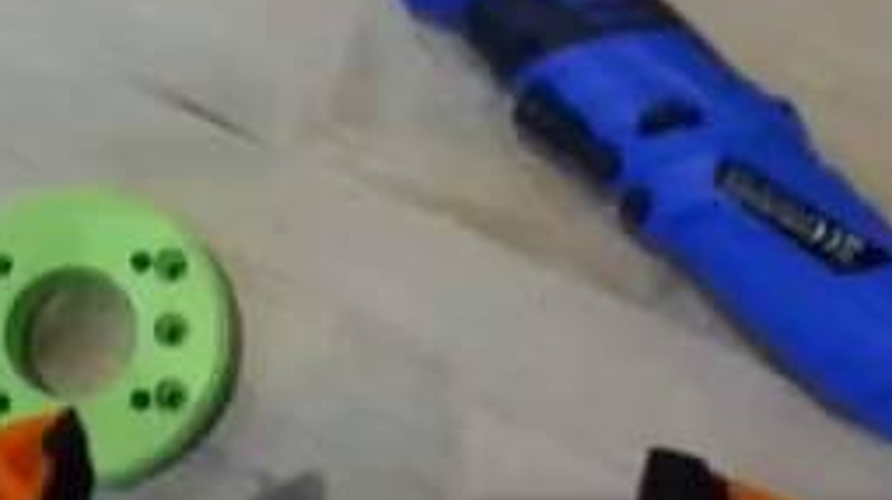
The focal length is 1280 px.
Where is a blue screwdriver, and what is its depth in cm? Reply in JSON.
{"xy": [708, 155], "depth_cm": 33.8}
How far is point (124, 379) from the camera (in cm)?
36.0
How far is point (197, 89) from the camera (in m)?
0.39
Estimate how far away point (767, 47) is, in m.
0.39
